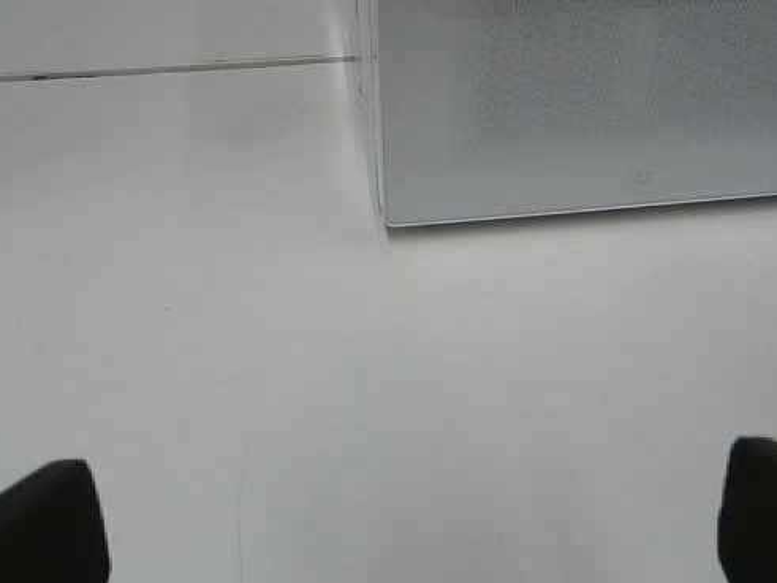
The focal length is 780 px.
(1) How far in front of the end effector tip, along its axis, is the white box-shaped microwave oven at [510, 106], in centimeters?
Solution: 39.3 centimeters.
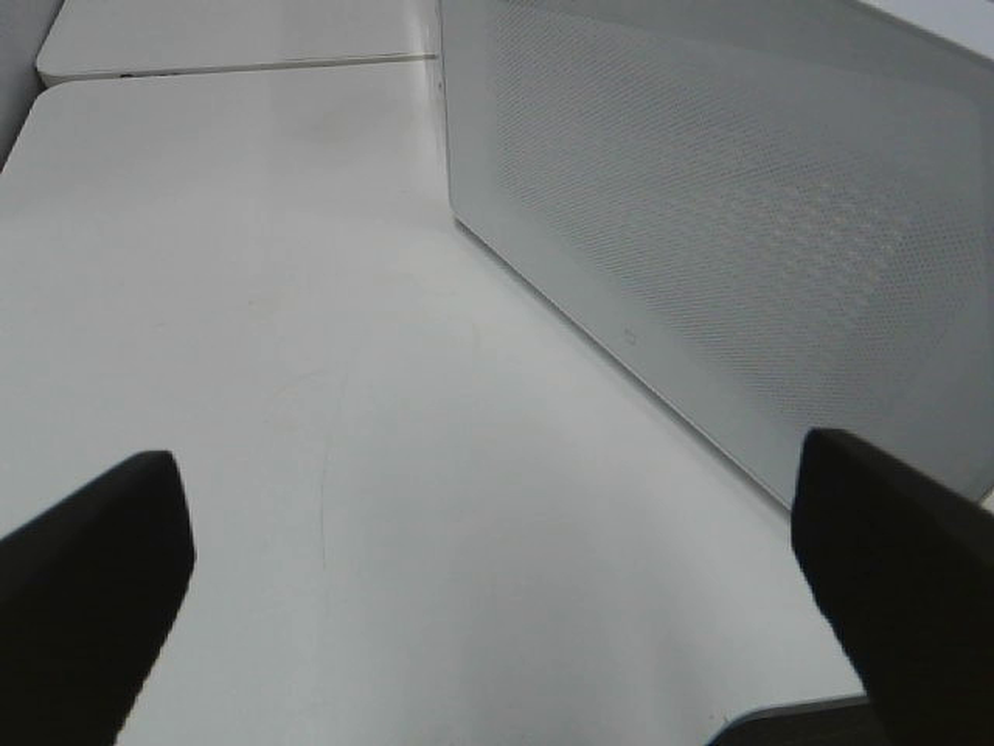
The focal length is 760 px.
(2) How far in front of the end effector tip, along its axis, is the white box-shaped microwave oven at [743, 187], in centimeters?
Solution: 21.0 centimeters.
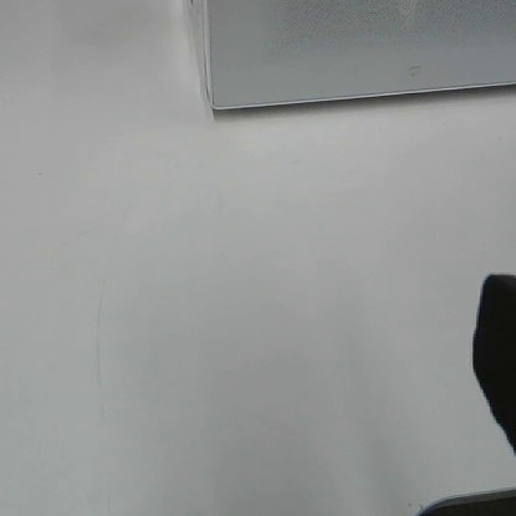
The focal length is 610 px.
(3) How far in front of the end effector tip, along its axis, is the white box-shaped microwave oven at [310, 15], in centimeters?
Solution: 39.3 centimeters.
